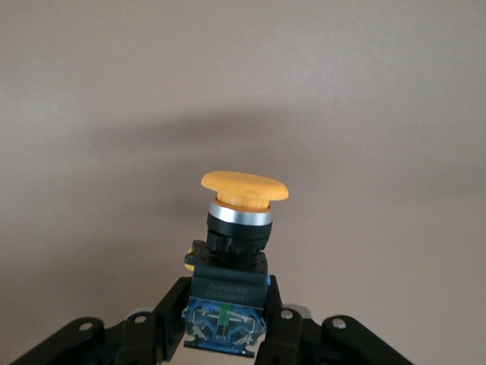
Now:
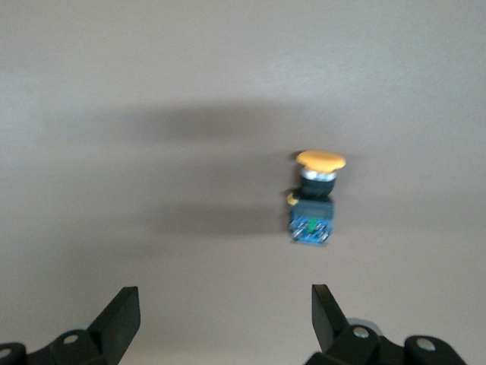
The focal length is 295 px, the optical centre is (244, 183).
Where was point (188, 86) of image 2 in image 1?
[207, 55]
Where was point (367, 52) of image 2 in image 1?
[357, 12]
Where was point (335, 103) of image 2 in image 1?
[333, 60]
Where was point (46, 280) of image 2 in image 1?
[92, 239]
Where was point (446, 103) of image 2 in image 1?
[429, 51]
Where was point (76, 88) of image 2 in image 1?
[111, 65]
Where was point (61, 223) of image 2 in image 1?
[103, 186]
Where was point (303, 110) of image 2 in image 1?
[306, 68]
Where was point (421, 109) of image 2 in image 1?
[407, 59]
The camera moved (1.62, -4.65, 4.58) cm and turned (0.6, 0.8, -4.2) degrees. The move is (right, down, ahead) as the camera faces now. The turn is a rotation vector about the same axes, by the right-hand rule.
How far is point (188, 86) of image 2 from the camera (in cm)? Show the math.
Same point in image 1: (207, 55)
Lens distortion: small
Without the rotation = (207, 55) rotated by (-0.6, -0.8, 4.2) degrees = (212, 56)
Parallax in y = 56 − 86 = -30 px
Pixels from centre = 56 − 183 = -127 px
Depth = (focal length × move down − pixels from centre × move ahead) ÷ parallax = (295 × (-4.65) − (-127) × 4.58) ÷ (-30) = (-1371.75 − (-581.66)) ÷ (-30) = -790.09 ÷ (-30) = 26.3 cm
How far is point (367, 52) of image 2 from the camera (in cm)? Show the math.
Same point in image 1: (357, 12)
Lens distortion: small
Without the rotation = (357, 12) rotated by (-0.6, -0.8, 4.2) degrees = (364, 25)
Parallax in y = 25 − 52 = -27 px
Pixels from centre = 25 − 183 = -158 px
Depth = (focal length × move down − pixels from centre × move ahead) ÷ parallax = (295 × (-4.65) − (-158) × 4.58) ÷ (-27) = (-1371.75 − (-723.64)) ÷ (-27) = -648.11 ÷ (-27) = 24.0 cm
